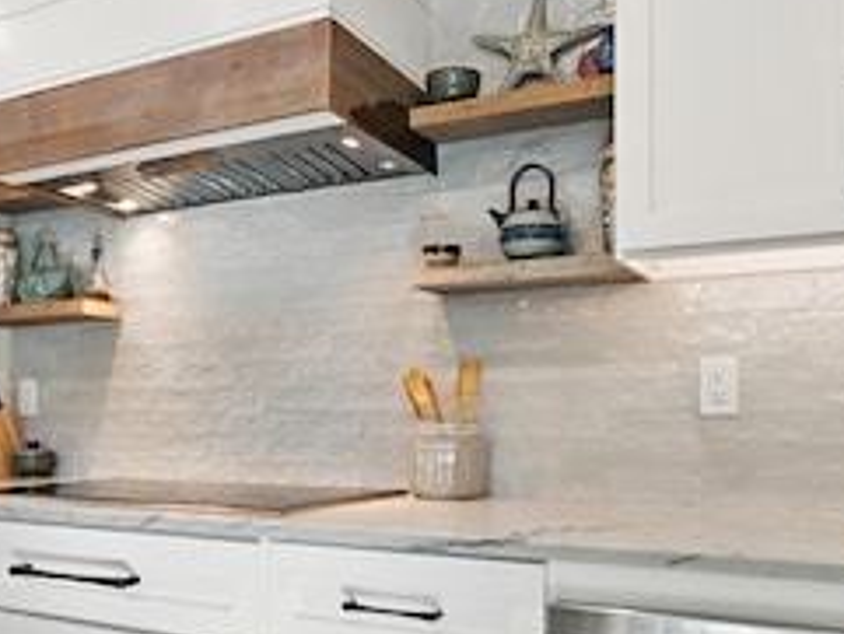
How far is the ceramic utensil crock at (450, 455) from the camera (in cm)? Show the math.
Edges: (450, 420), (450, 500)
Real span ≈ 18.0 cm
Apparent span = 500 - 420 = 80 px
Focal length ≈ 970 px
Depth = focal length * real span / apparent span = 970 * 18.0 / 80 = 218.2 cm
